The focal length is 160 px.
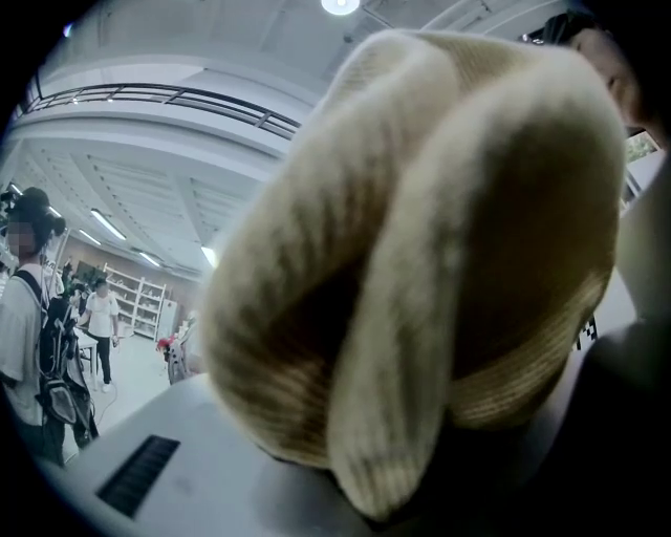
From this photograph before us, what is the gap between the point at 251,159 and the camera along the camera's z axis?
0.953 m

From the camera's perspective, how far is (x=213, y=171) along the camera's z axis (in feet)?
2.789

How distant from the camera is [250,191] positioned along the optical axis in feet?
3.474

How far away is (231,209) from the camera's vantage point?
1.625m

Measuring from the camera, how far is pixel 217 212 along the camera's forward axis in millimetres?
1659

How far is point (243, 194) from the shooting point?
108.4cm
